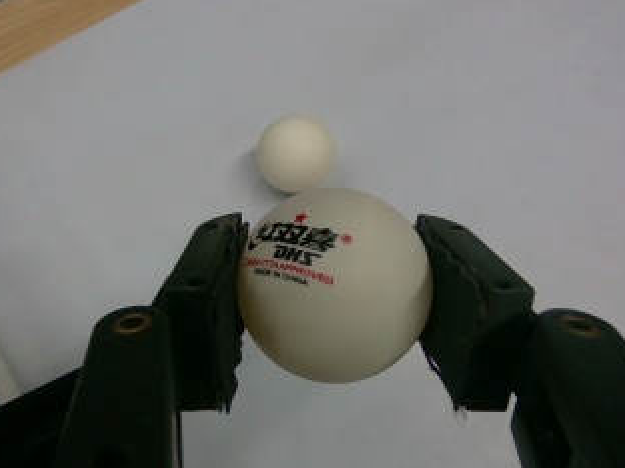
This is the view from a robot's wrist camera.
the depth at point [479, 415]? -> The depth is 19.8 centimetres.
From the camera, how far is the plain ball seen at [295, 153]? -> Somewhere near 21.1 centimetres.
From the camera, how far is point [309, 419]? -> Depth: 19.3 centimetres.
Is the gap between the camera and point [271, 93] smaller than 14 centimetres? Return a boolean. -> False
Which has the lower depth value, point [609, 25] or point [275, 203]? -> Point [275, 203] is closest.
